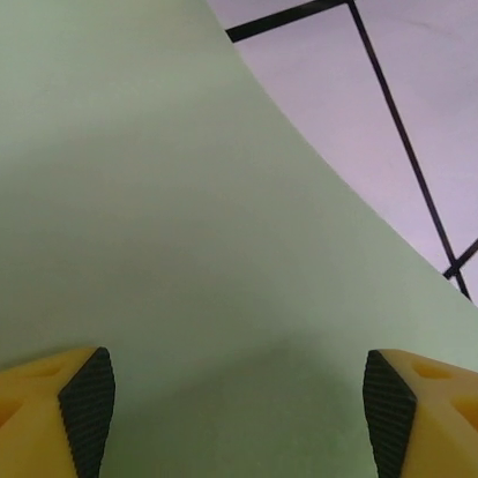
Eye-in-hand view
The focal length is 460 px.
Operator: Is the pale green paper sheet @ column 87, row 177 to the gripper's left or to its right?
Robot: Left.
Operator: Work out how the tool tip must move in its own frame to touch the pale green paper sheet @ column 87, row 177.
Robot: Left 3.3 cm, up 3.4 cm, forward 2.2 cm.
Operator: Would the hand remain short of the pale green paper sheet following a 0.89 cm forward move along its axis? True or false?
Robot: True.
